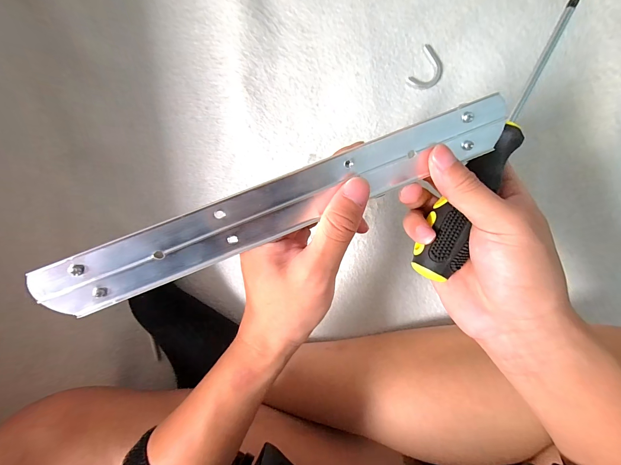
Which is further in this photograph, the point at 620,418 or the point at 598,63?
the point at 598,63

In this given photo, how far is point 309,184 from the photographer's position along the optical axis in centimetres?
15.6

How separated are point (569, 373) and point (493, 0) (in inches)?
14.61

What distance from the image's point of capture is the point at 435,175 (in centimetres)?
16.5

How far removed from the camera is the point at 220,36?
0.333 meters

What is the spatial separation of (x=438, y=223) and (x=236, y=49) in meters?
0.306

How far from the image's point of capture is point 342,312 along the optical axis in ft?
1.059

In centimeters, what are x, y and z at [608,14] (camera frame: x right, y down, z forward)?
(30.9, -22.6, 29.6)

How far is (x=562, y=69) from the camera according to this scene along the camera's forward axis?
0.308 metres

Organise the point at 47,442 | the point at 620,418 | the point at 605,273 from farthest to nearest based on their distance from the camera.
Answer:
the point at 605,273
the point at 47,442
the point at 620,418

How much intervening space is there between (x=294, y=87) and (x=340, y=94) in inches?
2.18

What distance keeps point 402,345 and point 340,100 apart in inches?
10.86

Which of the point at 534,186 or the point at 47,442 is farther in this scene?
the point at 534,186

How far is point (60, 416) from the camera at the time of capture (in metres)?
0.227

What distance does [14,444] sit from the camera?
0.203 m

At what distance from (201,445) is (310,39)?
395mm

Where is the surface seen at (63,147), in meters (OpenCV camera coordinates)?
(-0.307, -0.106, 0.345)

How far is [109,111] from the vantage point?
1.160ft

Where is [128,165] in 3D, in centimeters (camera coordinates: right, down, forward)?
(-22.9, -8.4, 34.8)

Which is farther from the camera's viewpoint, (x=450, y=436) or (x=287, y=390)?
(x=287, y=390)

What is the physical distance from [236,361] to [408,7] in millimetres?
402

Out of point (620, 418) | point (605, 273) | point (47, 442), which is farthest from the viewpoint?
point (605, 273)

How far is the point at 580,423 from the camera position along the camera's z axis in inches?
6.12
